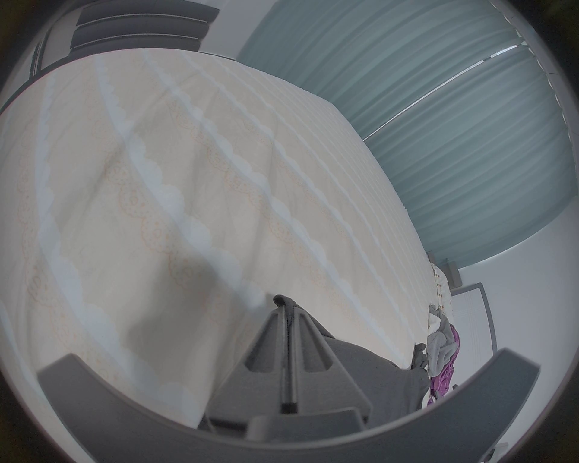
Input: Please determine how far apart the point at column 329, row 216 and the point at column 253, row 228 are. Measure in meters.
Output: roughly 0.11 meters
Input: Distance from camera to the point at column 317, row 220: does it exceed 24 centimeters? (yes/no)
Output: no
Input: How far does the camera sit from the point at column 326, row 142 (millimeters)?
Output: It's roughly 326 millimeters from the lens.
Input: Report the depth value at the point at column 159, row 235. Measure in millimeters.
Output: Around 74 millimeters.
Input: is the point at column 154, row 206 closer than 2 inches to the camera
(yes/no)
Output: no
